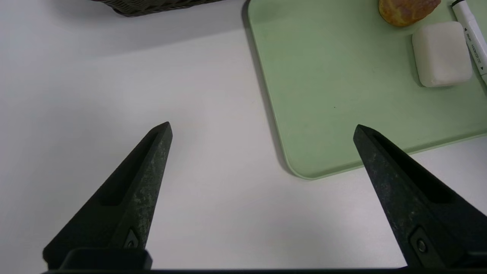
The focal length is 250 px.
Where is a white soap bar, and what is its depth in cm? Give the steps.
Position in the image: (442, 54)
Opposite edges: (436, 23), (447, 85)
Apparent span = √((447 - 436)² + (85 - 23)²) = 63 px
Physical span ≈ 8.6 cm
Distance from the camera = focal length × physical span / apparent span = 250 × 8.6 / 63 = 34.1 cm
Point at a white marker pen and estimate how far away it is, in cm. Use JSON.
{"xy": [474, 48], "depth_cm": 35.2}
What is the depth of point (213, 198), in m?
0.315
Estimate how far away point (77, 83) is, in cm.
32.1
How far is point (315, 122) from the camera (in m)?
0.333
